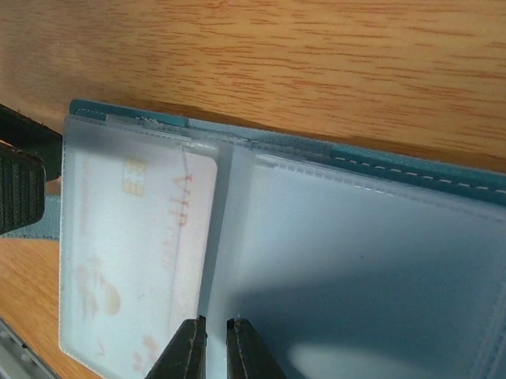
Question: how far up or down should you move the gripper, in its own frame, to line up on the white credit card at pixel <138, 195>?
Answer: 2.8 cm up

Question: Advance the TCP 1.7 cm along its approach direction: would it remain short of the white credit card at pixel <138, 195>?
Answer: yep

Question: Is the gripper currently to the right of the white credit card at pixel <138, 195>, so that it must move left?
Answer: yep

